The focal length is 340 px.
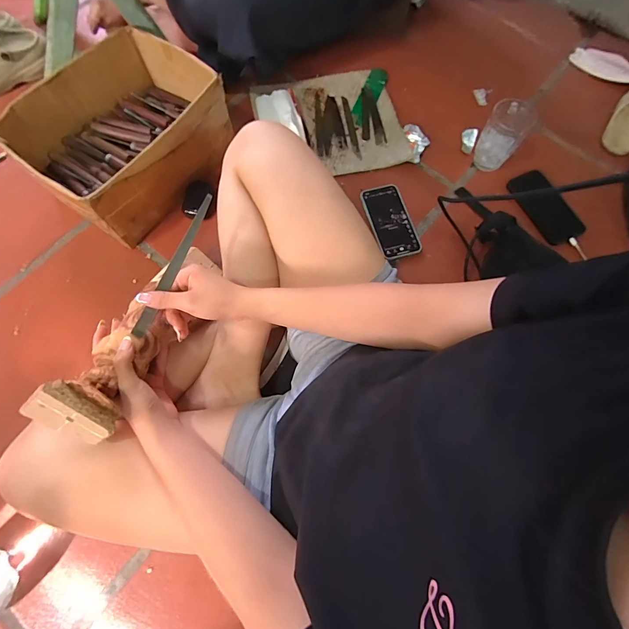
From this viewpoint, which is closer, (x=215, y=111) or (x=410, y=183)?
(x=215, y=111)

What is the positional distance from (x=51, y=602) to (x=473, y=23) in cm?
149.8

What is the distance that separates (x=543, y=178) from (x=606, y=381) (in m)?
0.705

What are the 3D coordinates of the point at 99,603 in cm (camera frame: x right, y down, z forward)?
(-31.0, 41.7, 49.9)

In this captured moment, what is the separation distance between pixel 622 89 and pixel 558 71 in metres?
0.161

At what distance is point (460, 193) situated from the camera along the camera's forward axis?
2.360 ft

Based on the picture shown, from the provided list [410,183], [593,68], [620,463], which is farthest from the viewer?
[593,68]

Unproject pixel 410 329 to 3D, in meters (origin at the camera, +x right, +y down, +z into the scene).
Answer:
(0.106, 0.017, 0.377)

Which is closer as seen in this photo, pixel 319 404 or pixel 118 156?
pixel 319 404

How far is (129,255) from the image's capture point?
65.7cm

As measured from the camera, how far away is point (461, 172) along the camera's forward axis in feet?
2.481

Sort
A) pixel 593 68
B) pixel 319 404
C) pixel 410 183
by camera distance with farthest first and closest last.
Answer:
pixel 593 68 > pixel 410 183 > pixel 319 404

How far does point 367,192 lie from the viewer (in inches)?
27.39

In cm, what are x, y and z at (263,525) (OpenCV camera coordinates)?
(-5.3, 22.0, 36.1)

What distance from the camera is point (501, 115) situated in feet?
2.155

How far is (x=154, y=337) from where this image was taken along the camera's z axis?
43.7 cm

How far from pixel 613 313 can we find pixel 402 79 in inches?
34.39

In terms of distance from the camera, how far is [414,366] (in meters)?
0.322

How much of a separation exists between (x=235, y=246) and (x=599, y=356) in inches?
16.49

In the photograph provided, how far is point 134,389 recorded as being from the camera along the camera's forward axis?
15.66 inches

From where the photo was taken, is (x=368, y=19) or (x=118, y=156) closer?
(x=118, y=156)

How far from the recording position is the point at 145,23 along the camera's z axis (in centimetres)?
63.9

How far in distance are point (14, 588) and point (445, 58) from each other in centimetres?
137.2
